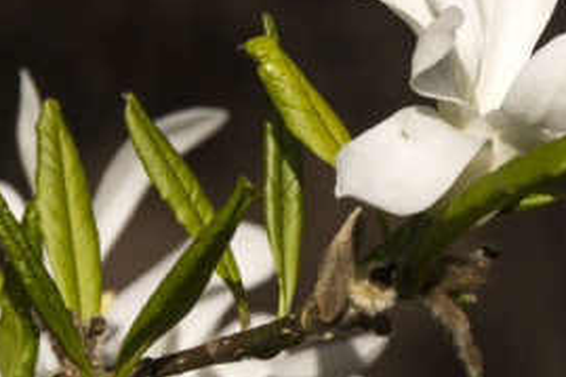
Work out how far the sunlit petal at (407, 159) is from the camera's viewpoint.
291 millimeters or so.

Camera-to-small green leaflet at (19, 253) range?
I'd say 320 millimeters.

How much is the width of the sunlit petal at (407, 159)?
15 millimeters or so.

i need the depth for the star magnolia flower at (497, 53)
I'd estimate 320 millimeters.

